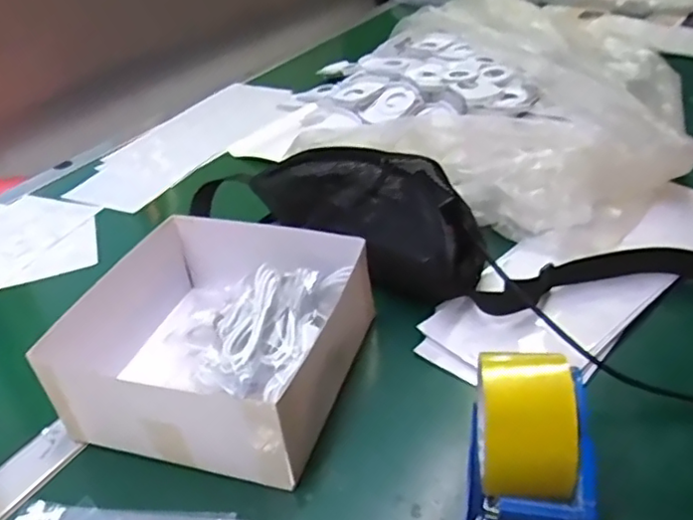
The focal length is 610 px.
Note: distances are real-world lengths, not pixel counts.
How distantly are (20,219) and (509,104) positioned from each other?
65.8cm

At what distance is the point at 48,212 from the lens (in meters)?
0.822

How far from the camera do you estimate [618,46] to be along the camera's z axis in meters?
1.044

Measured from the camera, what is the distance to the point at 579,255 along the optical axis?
0.602 m

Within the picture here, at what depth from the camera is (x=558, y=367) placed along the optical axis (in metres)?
0.386

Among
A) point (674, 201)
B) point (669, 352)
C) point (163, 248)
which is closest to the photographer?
point (669, 352)

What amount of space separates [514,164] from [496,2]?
52.3 centimetres

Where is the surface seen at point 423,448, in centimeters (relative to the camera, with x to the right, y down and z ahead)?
(5.9, 14.6, 46.8)

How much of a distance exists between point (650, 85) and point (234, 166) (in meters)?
0.659

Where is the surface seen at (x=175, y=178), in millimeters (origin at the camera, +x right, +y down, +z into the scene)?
(-248, -118, 892)

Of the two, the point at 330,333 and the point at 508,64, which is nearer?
the point at 330,333

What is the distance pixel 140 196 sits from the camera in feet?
2.802

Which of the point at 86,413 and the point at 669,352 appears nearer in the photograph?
the point at 86,413

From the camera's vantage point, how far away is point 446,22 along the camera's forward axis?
1.081 metres

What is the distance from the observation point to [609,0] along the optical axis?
138.2 centimetres

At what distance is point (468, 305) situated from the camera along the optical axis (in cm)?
57.2

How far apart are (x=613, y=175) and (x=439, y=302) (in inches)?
10.62

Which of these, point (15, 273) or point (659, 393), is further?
point (15, 273)

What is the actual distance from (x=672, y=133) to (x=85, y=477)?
0.676 m

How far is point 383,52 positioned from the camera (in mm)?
1026

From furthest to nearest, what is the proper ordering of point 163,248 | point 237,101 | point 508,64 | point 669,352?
point 237,101
point 508,64
point 163,248
point 669,352

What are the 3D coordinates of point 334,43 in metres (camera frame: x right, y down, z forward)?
(-0.033, -0.612, 1.720)

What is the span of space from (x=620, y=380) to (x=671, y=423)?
0.157ft
